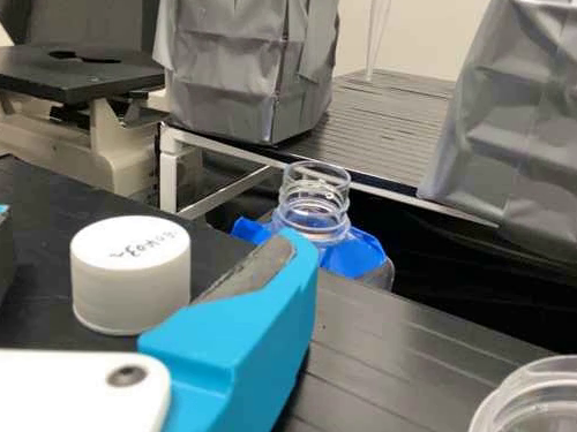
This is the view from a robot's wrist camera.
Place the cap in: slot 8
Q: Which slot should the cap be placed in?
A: Slot 8
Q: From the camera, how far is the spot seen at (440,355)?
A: 174 mm
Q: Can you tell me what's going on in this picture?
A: A gripper is close to a handwritten-on cap lying on a dark surface, with an open clear bottle and objects wrapped in plastic beyond it.
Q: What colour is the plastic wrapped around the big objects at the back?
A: Grey
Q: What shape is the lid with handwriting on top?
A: It is a short, round cylinder.
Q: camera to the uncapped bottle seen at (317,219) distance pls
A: 250 mm
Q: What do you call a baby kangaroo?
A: A joey
